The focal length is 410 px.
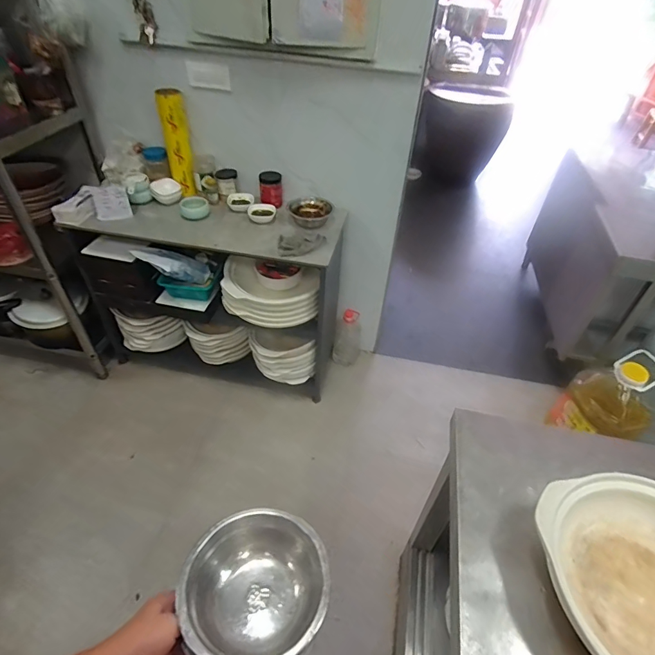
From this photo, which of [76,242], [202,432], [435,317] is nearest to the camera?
[76,242]

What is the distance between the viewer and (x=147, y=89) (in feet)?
5.17

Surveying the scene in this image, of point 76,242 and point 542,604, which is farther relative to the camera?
point 76,242

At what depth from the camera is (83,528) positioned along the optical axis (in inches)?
60.71

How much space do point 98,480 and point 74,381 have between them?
0.53 meters

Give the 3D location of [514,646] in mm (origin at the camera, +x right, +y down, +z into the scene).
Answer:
(269, 461, 593)

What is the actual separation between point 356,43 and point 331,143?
1.087 ft

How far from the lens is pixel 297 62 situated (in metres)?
1.35

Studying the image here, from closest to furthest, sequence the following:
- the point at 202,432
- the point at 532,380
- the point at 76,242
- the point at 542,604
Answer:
the point at 542,604 < the point at 76,242 < the point at 202,432 < the point at 532,380

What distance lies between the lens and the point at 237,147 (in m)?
1.55

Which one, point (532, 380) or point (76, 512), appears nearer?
point (76, 512)

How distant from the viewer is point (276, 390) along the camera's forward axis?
1.94 meters

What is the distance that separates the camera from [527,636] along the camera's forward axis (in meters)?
0.60

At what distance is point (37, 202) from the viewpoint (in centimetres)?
165.5

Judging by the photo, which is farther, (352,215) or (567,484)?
(352,215)

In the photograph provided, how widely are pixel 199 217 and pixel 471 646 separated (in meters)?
1.49

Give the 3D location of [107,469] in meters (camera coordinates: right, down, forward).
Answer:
(-0.895, 0.578, 1.676)

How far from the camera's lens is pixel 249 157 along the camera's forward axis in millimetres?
1576

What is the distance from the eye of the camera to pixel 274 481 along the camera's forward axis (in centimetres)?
170.6

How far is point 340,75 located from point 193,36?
1.584 ft

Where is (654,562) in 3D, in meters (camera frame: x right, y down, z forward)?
(0.531, 0.382, 0.669)

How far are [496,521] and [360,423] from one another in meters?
1.13

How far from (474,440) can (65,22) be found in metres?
1.74
